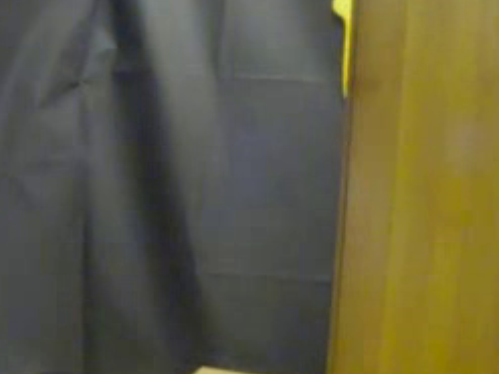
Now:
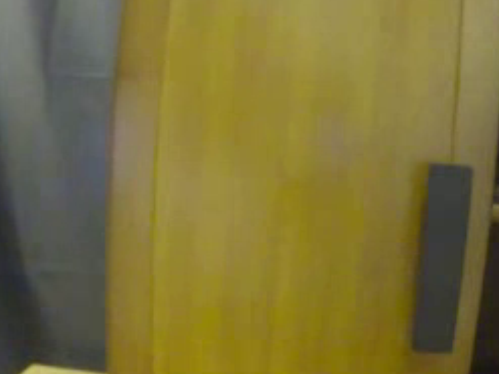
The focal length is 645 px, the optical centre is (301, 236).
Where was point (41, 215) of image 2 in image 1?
[205, 206]
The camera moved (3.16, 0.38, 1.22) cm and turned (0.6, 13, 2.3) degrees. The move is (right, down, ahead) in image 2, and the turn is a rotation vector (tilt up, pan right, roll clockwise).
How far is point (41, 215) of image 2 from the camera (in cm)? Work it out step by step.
Match in image 1: (205, 206)
Lens distortion: too large to triangulate
Depth by eye ≈ 121.7 cm
